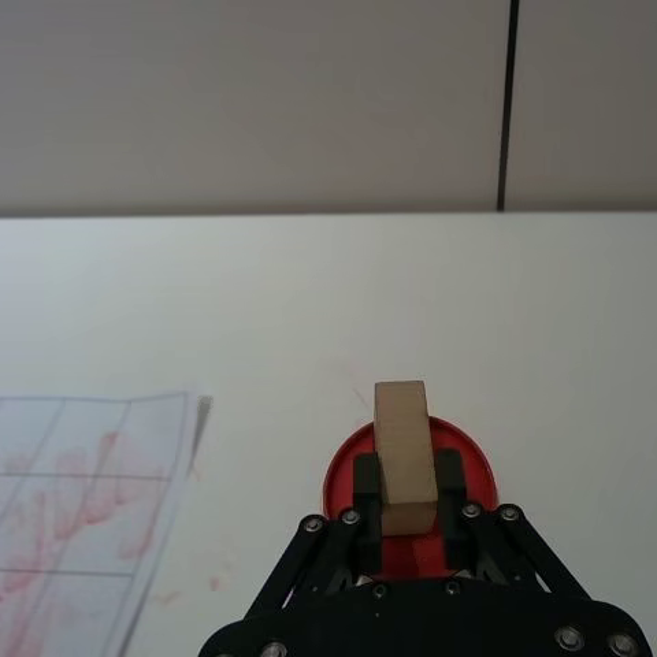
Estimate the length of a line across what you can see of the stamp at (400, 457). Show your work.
Real size: about 1.7 cm
Endpoints: (379, 460), (432, 455)
Size in the image = sqrt((432 - 379)^2 + (460 - 455)^2) = 53 px
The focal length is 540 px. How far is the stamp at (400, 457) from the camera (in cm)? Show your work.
Distance from the camera = focal length * real size / size in the image = 540 * 1.7 / 53 = 17.3 cm
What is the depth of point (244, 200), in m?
0.365
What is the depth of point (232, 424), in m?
0.260
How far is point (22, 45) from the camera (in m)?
0.309
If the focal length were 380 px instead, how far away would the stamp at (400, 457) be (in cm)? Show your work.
Distance from the camera = focal length * real size / size in the image = 380 * 1.7 / 53 = 12.2 cm
